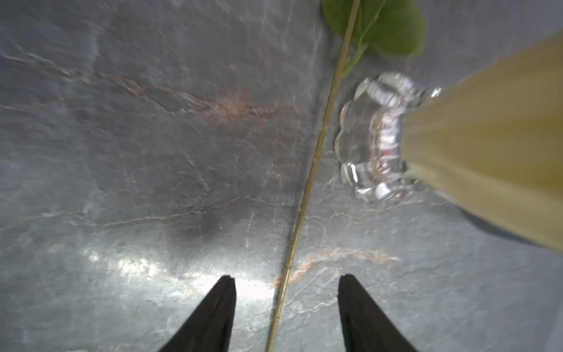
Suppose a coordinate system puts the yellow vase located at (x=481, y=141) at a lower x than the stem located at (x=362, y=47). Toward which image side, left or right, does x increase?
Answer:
left
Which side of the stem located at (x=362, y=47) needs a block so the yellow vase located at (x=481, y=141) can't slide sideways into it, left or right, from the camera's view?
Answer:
right
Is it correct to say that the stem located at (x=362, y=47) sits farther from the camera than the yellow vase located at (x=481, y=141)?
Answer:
yes
